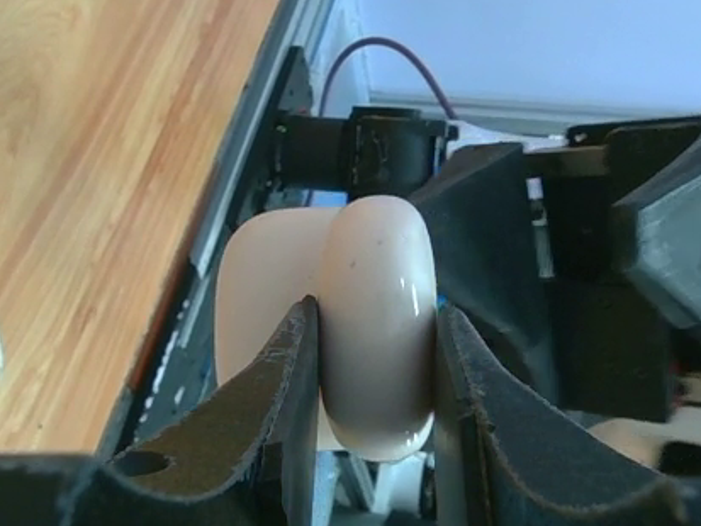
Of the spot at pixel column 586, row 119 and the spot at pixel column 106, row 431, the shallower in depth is the spot at pixel column 106, row 431.
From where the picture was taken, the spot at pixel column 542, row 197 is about 24.5 cm away.
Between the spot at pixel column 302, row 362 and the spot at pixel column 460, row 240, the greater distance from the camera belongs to the spot at pixel column 460, row 240.
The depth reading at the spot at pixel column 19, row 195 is 32.5 cm.
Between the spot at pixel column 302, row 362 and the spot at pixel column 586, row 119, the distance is 89.6 cm.
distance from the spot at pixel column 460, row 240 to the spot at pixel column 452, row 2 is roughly 70.1 cm
